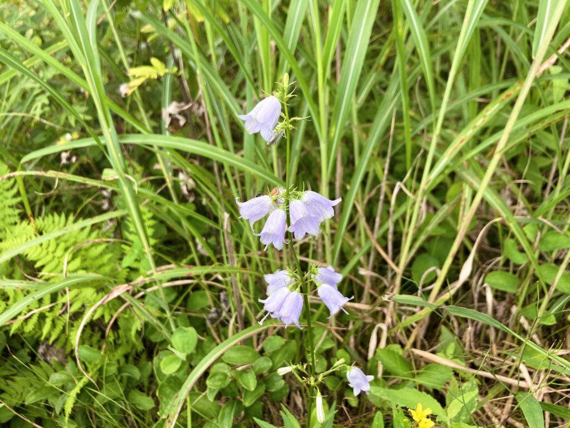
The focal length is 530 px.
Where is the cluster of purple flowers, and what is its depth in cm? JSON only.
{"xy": [300, 226], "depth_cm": 25.1}
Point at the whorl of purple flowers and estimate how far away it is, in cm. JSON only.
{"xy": [277, 218], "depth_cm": 24.4}
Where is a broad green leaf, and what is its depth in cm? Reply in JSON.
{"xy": [240, 355], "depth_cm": 33.6}
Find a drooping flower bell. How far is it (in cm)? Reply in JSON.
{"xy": [263, 118], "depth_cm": 24.6}
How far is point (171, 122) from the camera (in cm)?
40.2
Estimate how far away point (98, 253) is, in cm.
41.2
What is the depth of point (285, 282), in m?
0.27
